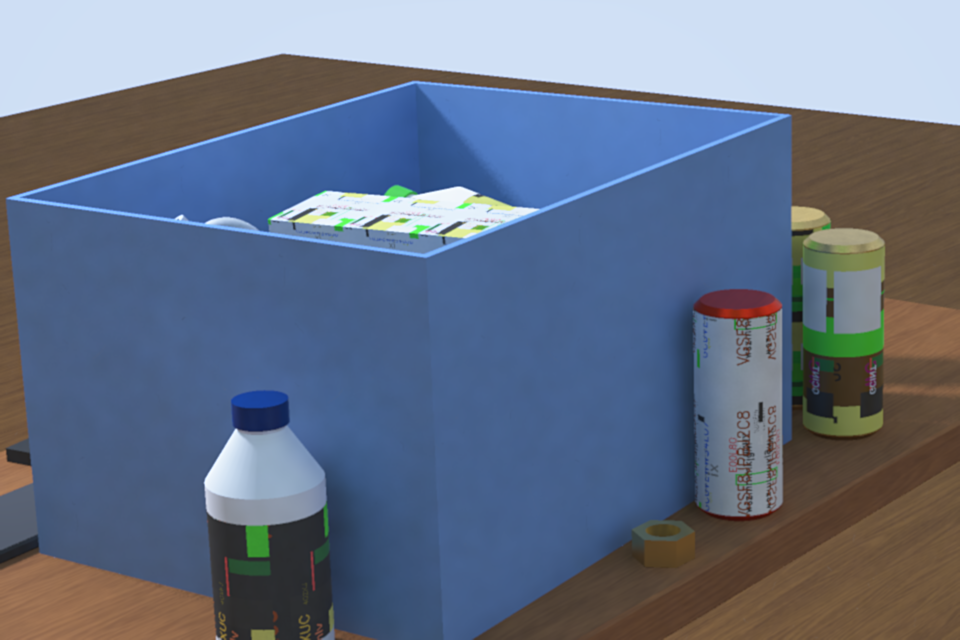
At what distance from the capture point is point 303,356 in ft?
4.106

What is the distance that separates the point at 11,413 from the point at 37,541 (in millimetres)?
2823

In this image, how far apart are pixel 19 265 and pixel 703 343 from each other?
1.330 ft

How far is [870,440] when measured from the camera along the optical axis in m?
1.554

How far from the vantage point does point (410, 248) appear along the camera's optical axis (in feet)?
4.598

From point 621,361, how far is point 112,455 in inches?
11.82

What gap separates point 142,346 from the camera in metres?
1.319

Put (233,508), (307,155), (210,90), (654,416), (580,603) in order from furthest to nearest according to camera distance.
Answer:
(210,90) → (307,155) → (654,416) → (580,603) → (233,508)

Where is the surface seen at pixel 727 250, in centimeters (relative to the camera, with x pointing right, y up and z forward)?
(15.4, 4.3, 145.3)

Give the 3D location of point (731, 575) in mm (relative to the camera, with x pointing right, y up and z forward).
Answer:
(148, -150, 1377)

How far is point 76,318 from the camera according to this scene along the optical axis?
1344 mm

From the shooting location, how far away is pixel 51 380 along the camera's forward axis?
1.370 m

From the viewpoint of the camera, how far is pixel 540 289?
4.199 ft

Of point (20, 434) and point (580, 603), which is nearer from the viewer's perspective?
point (580, 603)

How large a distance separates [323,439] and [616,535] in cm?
21.7

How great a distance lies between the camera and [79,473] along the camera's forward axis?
4.514 ft

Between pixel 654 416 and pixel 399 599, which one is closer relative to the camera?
pixel 399 599
